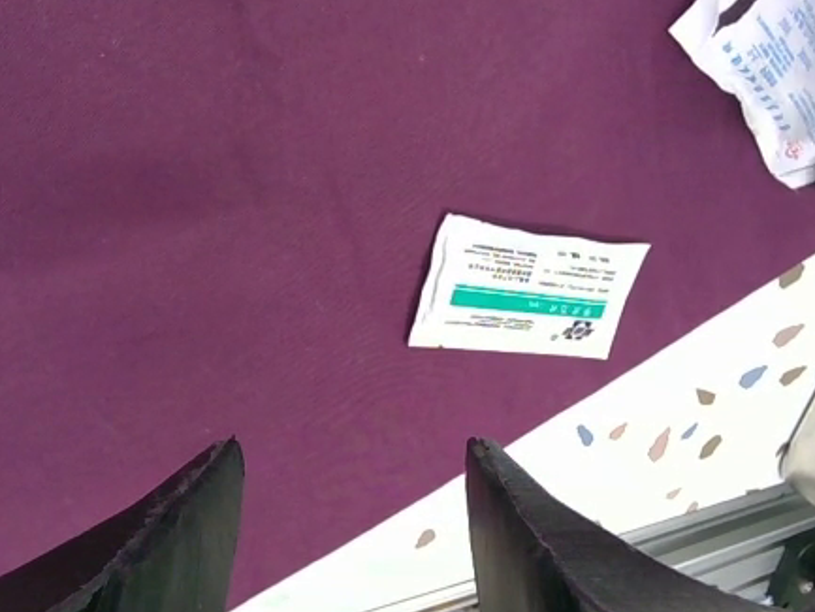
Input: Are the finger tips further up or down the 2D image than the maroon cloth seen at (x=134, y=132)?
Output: The finger tips are further down in the 2D image.
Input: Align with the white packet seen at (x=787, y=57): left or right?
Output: Right for the white packet seen at (x=787, y=57).
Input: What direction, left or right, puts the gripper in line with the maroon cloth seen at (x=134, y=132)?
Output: Left, no doubt.
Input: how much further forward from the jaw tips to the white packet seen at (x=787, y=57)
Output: 17.1 centimetres or so.
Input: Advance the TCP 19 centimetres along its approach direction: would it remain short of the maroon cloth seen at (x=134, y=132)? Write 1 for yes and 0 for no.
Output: 0
